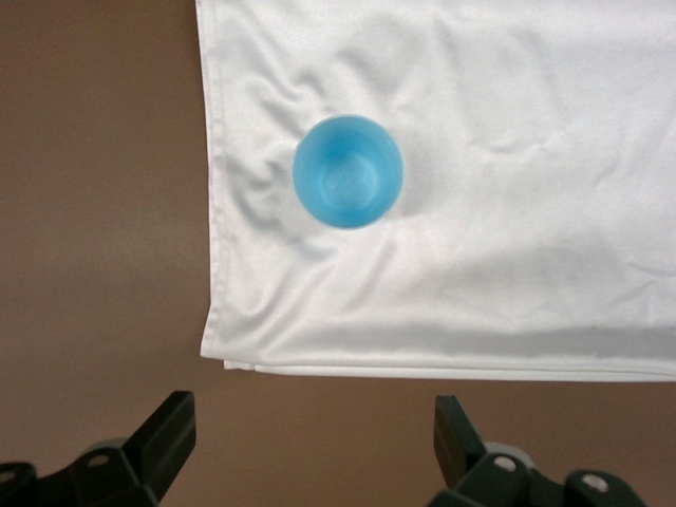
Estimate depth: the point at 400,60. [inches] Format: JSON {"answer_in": 13.6}
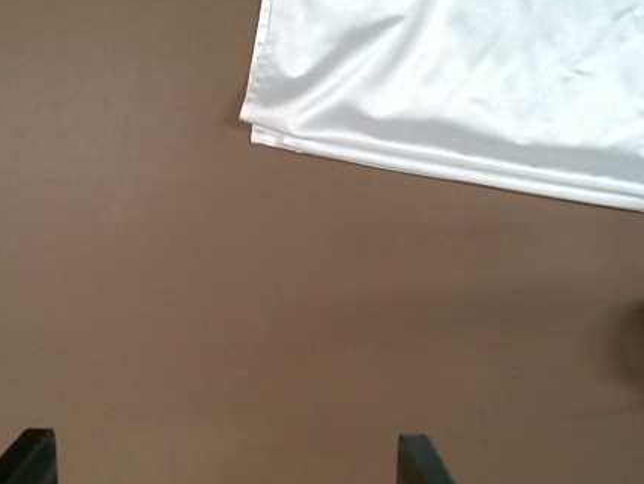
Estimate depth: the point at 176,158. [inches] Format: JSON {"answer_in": 22.1}
